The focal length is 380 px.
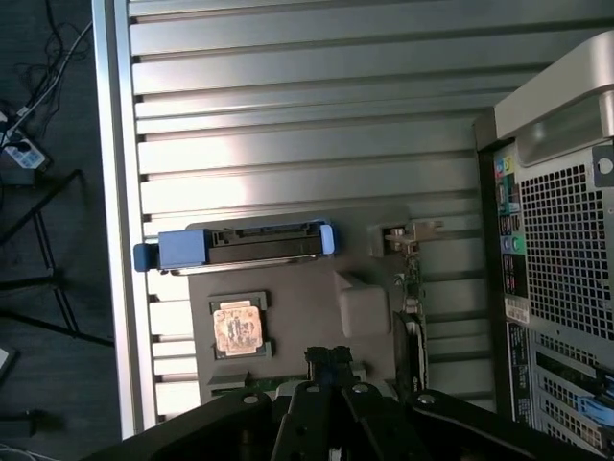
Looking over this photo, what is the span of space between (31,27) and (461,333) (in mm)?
1544

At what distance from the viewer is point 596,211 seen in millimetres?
230

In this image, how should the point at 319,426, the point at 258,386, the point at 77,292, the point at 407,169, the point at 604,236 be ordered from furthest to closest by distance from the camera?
the point at 77,292 → the point at 407,169 → the point at 258,386 → the point at 604,236 → the point at 319,426

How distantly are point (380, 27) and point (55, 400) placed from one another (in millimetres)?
1421

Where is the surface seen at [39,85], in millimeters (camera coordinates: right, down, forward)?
(-861, -483, 1208)

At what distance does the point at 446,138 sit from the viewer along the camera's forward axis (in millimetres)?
370

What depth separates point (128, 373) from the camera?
37.1cm

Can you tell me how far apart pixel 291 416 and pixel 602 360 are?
9.59 inches

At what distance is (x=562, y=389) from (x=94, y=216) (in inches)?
49.85

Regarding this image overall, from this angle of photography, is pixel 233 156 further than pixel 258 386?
Yes

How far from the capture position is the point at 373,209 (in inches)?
14.41

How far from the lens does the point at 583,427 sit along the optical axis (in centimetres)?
28.5

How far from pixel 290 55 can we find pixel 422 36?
0.432 ft

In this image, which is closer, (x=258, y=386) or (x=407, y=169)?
(x=258, y=386)

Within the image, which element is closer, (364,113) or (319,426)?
(319,426)

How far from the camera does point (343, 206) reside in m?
0.37

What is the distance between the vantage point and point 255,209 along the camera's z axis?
1.216 feet

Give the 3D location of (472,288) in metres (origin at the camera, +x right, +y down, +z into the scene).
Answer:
(0.163, 0.052, 0.369)

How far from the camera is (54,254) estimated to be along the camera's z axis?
3.930 feet

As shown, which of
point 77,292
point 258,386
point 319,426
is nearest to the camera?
point 319,426

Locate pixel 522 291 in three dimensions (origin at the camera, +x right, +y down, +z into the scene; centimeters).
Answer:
(18.5, 4.8, 32.0)

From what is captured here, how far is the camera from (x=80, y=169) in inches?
47.21

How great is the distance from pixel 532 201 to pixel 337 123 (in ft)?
0.61
